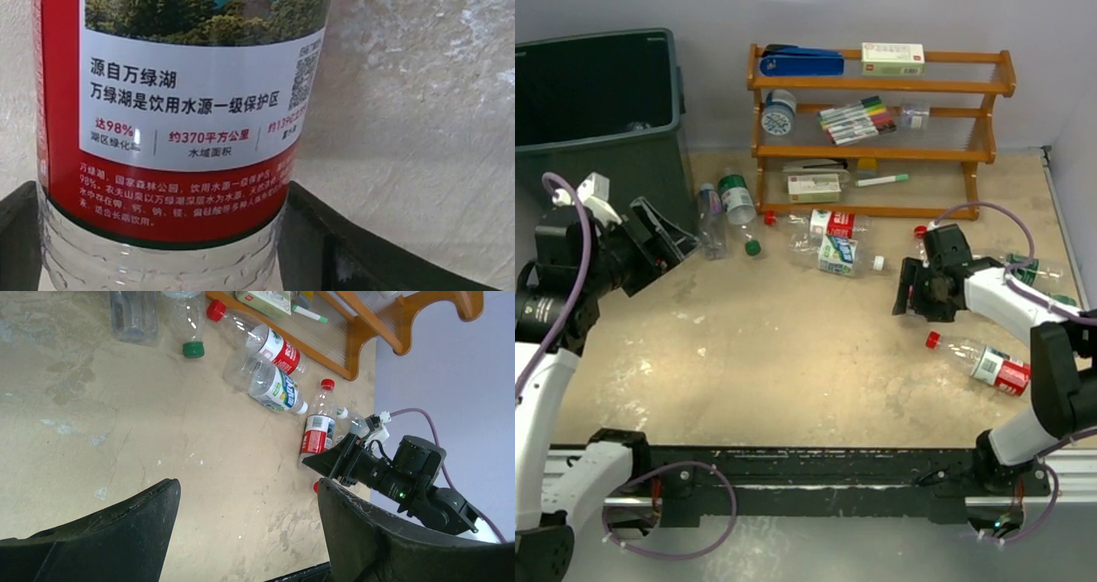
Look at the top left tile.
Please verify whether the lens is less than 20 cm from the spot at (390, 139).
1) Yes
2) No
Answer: 1) Yes
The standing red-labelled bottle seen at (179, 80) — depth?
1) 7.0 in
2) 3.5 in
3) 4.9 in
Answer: 2) 3.5 in
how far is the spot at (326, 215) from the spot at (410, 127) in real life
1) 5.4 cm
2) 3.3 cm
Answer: 1) 5.4 cm
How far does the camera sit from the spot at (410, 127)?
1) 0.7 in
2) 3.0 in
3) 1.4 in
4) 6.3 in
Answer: 4) 6.3 in
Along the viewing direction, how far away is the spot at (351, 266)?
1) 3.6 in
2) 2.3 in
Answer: 1) 3.6 in
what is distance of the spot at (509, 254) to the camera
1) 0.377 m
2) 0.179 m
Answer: 2) 0.179 m
